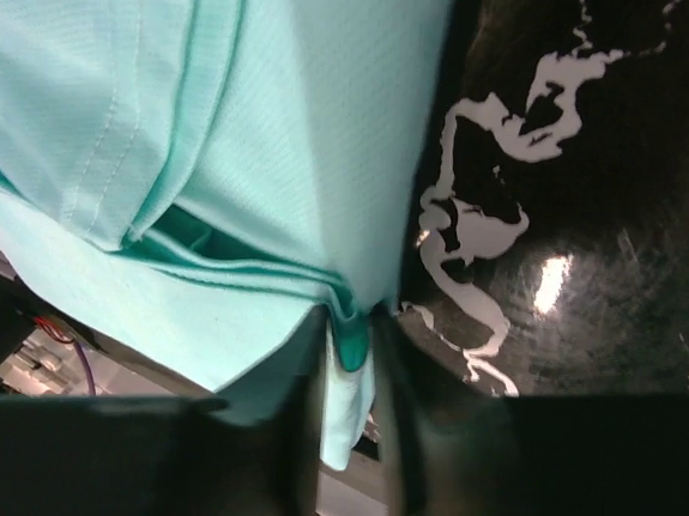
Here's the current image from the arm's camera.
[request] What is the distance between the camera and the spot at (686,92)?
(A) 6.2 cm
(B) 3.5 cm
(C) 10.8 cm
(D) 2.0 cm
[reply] (A)
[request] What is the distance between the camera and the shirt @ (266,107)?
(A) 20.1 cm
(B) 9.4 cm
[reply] (B)
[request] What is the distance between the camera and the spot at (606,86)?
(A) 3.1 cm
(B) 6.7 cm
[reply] (B)
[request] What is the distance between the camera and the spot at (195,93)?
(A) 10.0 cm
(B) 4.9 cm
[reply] (A)
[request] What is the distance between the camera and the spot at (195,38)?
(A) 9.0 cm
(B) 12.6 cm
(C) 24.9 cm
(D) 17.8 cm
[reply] (A)
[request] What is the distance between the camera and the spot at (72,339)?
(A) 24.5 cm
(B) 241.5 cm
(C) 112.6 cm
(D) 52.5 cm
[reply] (D)
